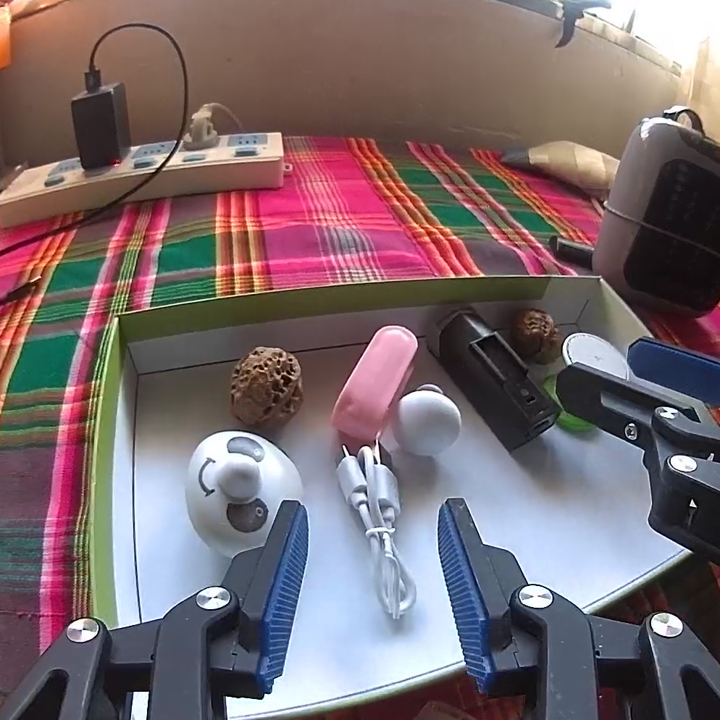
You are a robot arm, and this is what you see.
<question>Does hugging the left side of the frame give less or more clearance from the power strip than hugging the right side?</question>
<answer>Less.</answer>
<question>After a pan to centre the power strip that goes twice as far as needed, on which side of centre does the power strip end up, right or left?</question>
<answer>Right.</answer>
